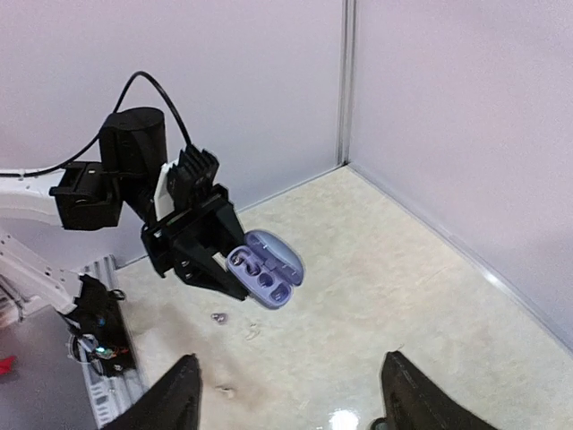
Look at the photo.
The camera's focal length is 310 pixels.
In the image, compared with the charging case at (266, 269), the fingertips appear lower.
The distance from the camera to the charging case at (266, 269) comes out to 25.2 centimetres.
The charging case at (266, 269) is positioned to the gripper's left.
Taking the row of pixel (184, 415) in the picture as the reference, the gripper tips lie above it.
